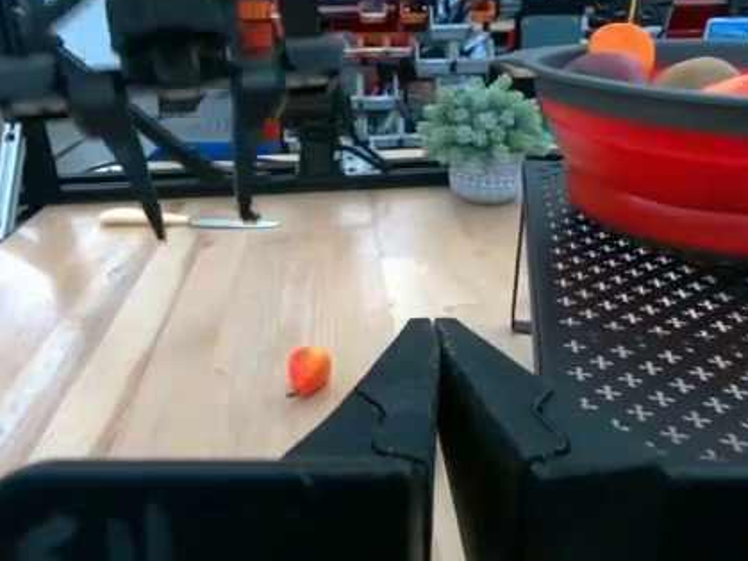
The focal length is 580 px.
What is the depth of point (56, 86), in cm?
28.1
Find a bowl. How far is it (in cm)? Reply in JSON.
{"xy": [731, 175], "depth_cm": 21.8}
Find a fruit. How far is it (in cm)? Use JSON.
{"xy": [309, 361], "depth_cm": 39.3}
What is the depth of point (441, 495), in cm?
31.5
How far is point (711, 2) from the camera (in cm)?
449.7
